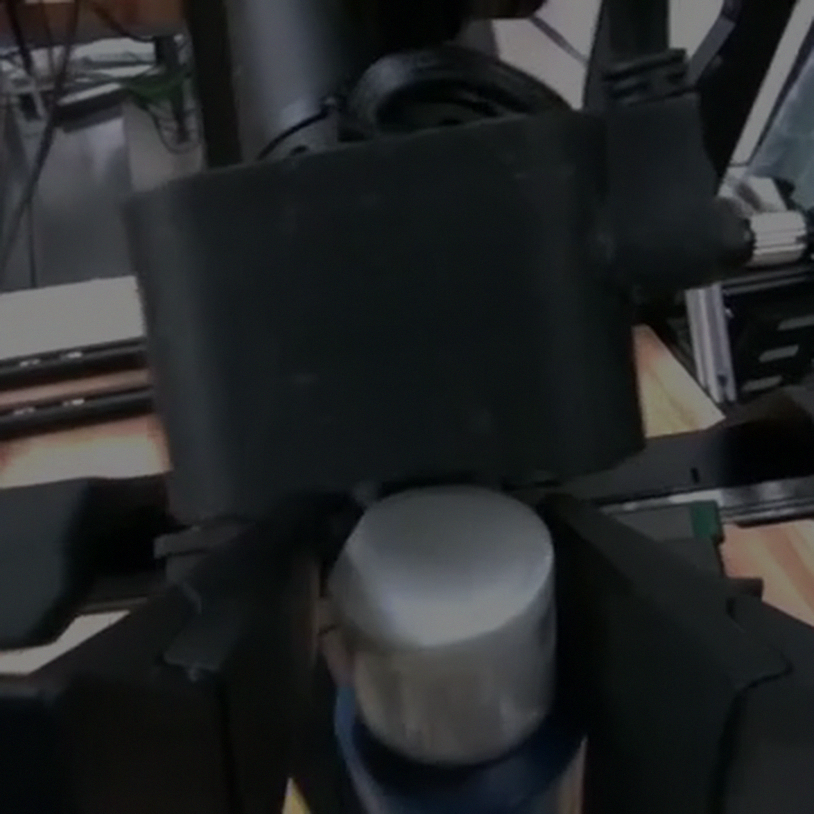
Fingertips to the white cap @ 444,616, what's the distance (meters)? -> approximately 0.030 metres
